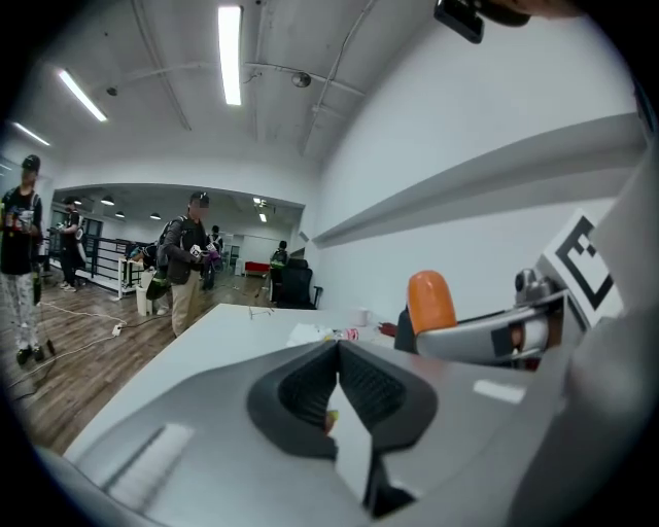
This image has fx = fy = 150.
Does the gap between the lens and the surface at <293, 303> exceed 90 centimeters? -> yes
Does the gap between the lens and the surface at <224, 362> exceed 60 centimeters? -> no
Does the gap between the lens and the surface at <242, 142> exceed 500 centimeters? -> no
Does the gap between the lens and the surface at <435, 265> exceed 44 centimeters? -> yes
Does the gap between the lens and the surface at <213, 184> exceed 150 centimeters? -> yes
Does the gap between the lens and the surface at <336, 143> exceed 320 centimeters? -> no
